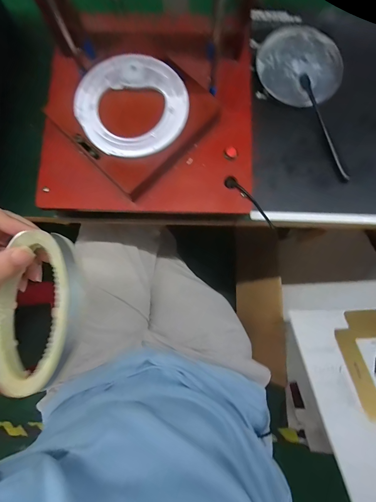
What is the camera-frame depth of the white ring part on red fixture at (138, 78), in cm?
31.5
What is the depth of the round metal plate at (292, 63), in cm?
40.6
